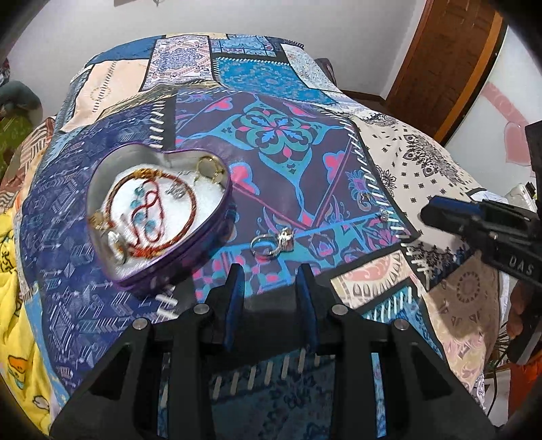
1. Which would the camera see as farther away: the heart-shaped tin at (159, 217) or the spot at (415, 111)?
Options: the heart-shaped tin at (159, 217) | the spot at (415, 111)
the spot at (415, 111)
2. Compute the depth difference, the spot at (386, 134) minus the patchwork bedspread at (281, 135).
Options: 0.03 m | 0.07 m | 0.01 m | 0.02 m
0.07 m
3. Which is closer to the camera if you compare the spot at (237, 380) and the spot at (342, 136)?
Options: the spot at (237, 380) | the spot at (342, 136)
the spot at (237, 380)
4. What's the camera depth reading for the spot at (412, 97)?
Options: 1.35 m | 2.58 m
1.35 m
